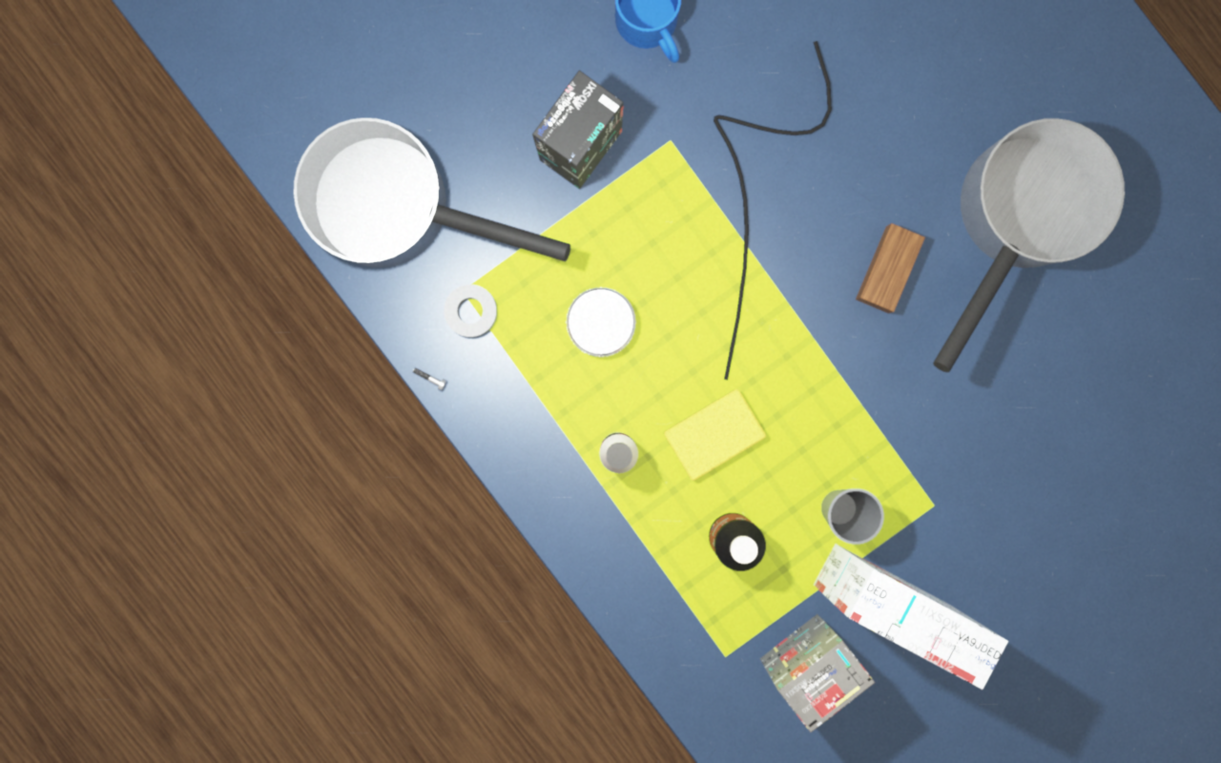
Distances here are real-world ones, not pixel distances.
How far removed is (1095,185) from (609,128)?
61.2 cm

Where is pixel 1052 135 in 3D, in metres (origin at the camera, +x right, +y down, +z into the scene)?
(0.544, -0.302, 1.551)

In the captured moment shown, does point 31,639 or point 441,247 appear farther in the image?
point 31,639

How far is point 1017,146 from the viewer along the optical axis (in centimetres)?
158.0

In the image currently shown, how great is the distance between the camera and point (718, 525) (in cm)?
151.5

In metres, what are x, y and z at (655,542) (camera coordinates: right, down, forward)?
(0.057, 0.201, 1.577)

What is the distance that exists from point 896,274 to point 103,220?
1.498 meters

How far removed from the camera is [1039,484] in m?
1.581

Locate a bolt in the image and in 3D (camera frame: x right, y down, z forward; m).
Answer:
(430, 379), at (-0.223, -0.003, 1.568)

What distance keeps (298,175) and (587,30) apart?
405 millimetres

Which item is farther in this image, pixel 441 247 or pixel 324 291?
pixel 324 291

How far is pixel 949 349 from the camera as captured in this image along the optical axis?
4.794ft

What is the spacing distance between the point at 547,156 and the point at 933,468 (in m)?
0.615

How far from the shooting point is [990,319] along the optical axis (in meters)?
1.583

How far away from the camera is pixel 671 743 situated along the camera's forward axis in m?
2.308

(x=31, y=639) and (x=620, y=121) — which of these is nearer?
(x=620, y=121)

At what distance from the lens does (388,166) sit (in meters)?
1.578

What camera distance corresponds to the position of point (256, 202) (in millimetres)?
2313
